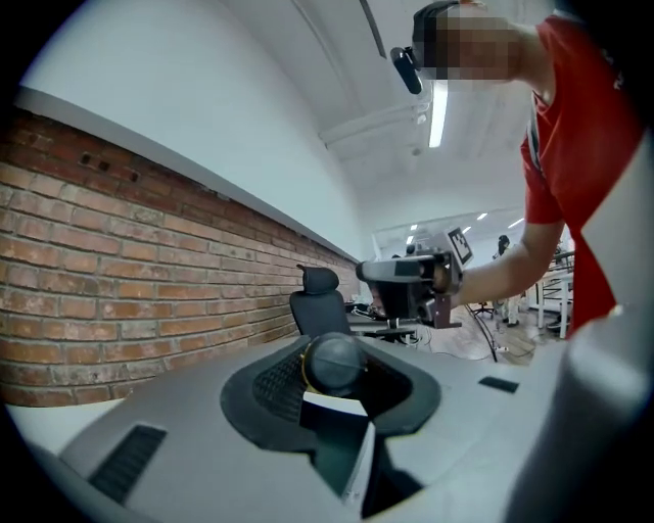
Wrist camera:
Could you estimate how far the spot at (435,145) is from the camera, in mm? 1722 mm
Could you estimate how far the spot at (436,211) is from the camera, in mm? 2684 mm
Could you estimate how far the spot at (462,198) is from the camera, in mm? 2478 mm
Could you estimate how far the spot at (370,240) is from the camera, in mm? 3140 mm
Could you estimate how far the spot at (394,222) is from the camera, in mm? 2996 mm
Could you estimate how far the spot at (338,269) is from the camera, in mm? 1948 mm
